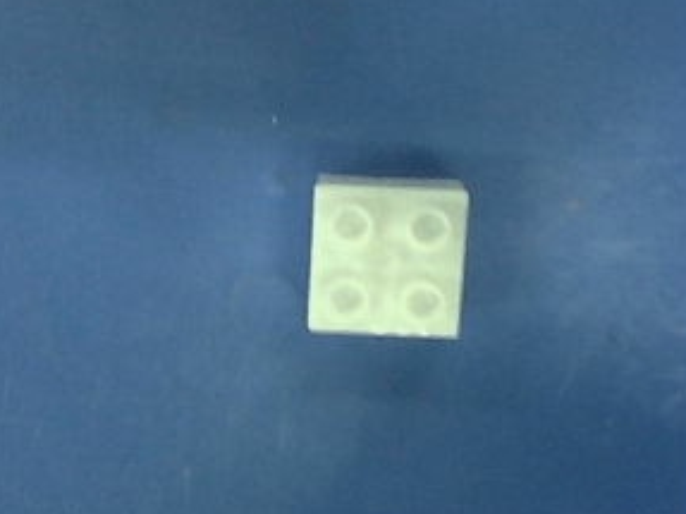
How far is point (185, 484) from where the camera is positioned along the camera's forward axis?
27.3cm

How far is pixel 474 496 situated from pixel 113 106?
12.7 cm

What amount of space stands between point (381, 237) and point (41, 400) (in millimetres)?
92

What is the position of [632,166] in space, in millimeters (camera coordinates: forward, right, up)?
(253, 67, 21)

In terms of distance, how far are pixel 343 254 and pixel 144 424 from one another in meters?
0.066

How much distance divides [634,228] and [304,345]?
8.2 centimetres

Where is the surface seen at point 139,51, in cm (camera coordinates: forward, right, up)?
(25.0, -4.6, 4.7)

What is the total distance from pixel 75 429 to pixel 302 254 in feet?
0.230

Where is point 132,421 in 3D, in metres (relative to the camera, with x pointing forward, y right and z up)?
(0.270, -0.050, -0.039)

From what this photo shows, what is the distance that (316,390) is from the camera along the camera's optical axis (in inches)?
10.51

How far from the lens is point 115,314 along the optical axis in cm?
26.4

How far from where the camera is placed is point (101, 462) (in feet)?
0.893

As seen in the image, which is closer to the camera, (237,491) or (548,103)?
(548,103)

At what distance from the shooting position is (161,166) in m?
0.256

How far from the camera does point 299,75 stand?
9.85 inches

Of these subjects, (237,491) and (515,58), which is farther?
(237,491)

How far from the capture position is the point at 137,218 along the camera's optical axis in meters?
0.259

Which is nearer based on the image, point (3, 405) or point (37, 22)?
point (37, 22)

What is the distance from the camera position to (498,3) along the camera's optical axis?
0.246 metres

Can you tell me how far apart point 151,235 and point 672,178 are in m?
0.122

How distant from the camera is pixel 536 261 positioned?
25.9 cm
